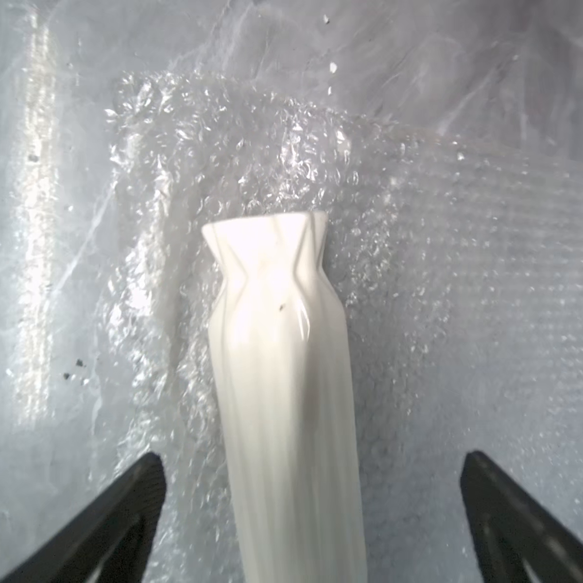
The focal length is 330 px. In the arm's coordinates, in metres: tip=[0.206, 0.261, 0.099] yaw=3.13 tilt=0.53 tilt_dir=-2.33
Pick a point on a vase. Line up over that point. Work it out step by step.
Vase: at (288, 378)
Spot straight below the gripper: (273, 421)
Gap right in the image ≈ 0.005 m
Gap up in the image ≈ 0.016 m
Image right, in the arm's axes = (cos(yaw), sin(yaw)) = (cos(3.13), sin(3.13)) = (-1.000, 0.012)
Image up, in the arm's axes = (-sin(yaw), cos(yaw)) = (-0.012, -1.000)
Move = gap right × image right + gap up × image up = 0.005 × (-1.000, 0.012) + 0.016 × (-0.012, -1.000) = (-0.005, -0.016) m
Target = tip + move = (0.206, 0.261) + (-0.005, -0.016) = (0.201, 0.245) m
Distance to move = √((-0.005)² + (-0.016)²) = 0.017 m
Lined up before moving (within 0.02 m)? 0.017 < 0.02, so yes
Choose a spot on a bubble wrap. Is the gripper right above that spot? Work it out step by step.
Bubble wrap: at (480, 303)
Spot straight below the gripper: (273, 421)
Gap right in the image ≈ 0.165 m
Gap up in the image ≈ 0.028 m
Image right, in the arm's axes = (cos(yaw), sin(yaw)) = (cos(3.13), sin(3.13)) = (-1.000, 0.012)
Image up, in the arm's axes = (-sin(yaw), cos(yaw)) = (-0.012, -1.000)
Move = gap right × image right + gap up × image up = 0.165 × (-1.000, 0.012) + 0.028 × (-0.012, -1.000) = (-0.165, -0.026) m
Target = tip + move = (0.206, 0.261) + (-0.165, -0.026) = (0.041, 0.235) m
Distance to move = √((-0.165)² + (-0.026)²) = 0.167 m
Lined up (within 0.02 m)? 0.167 ≥ 0.02, so no
